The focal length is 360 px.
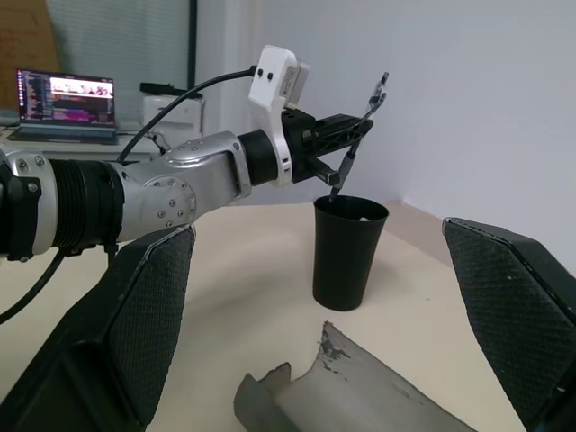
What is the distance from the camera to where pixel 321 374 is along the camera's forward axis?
11.82 inches

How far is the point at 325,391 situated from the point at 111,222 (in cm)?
21.0

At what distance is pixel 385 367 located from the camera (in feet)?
0.94

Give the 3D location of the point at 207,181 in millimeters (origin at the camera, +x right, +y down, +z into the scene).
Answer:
(-60, -27, 281)

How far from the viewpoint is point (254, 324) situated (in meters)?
0.36

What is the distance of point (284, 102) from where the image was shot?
0.29m

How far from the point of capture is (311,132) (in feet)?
1.06

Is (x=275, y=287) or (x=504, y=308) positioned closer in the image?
(x=504, y=308)

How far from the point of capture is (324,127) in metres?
0.33

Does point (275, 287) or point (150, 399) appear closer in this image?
point (150, 399)

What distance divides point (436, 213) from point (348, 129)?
504 mm

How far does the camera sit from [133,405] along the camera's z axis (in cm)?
6.4

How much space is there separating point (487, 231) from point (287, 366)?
236 mm

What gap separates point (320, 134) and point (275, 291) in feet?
0.65

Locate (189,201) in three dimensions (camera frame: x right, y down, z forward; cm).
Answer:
(-7.2, -1.1, 27.1)

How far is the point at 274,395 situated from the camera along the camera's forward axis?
275 millimetres

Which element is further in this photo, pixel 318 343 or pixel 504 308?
pixel 318 343
